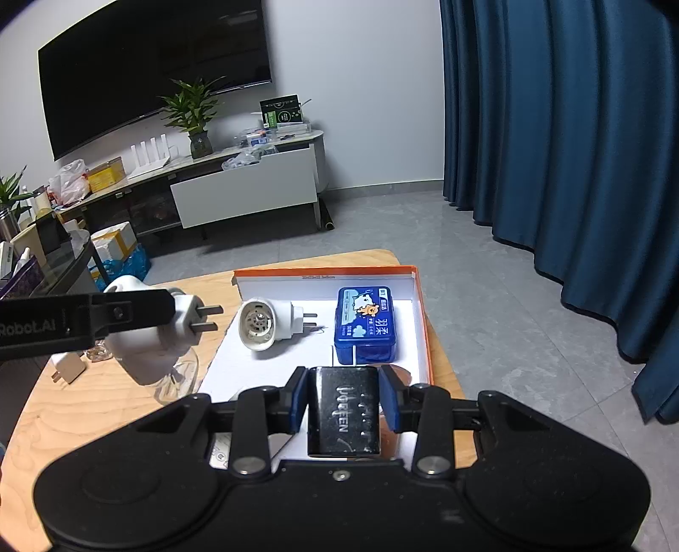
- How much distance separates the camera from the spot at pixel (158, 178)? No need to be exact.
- 1.2 m.
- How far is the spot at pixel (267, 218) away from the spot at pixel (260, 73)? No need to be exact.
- 0.8 m.
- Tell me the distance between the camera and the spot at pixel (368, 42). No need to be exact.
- 1.2 m.
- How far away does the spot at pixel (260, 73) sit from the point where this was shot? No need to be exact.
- 1.2 m.
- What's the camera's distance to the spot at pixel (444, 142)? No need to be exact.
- 1.5 m.
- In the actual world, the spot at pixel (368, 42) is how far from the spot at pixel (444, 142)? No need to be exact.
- 0.7 m.
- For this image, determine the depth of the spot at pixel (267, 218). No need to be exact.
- 1.7 m.
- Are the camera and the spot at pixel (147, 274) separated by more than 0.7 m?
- Yes.
